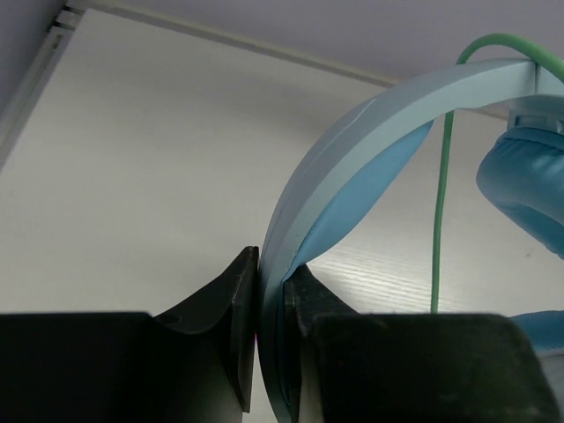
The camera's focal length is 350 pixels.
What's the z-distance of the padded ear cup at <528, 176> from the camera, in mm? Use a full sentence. The depth of the padded ear cup at <528, 176> is 124 mm.
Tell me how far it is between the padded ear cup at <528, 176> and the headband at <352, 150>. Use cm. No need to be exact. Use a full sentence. The distance of the padded ear cup at <528, 176> from the headband at <352, 150> is about 7 cm.
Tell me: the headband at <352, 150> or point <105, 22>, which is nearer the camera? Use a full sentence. Between the headband at <352, 150> and point <105, 22>, the one that comes first in depth is the headband at <352, 150>.
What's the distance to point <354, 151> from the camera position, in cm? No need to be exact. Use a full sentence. Seen from the camera, point <354, 151> lies at a depth of 10 cm.
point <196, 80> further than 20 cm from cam Yes
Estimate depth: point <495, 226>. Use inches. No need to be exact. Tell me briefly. Point <495, 226> lies at roughly 17 in from the camera.
